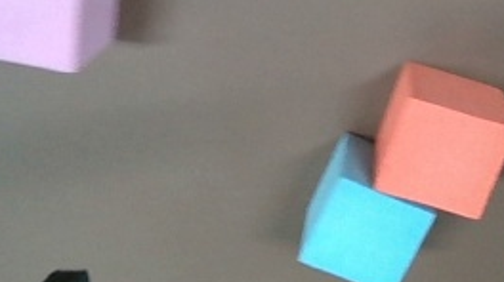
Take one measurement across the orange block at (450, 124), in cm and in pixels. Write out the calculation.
Physical size ≈ 7.8 cm
Opposite edges: (423, 205), (466, 78)
Apparent size = √((466 − 423)² + (205 − 78)²) = 134 px
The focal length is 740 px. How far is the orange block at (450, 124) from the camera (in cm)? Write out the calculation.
Distance = focal length × physical size / apparent size = 740 × 7.8 / 134 = 43.1 cm
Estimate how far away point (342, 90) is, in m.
0.46
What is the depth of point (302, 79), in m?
0.46
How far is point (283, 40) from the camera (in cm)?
44.9
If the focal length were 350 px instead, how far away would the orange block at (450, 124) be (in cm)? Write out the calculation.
Distance = focal length × physical size / apparent size = 350 × 7.8 / 134 = 20.4 cm
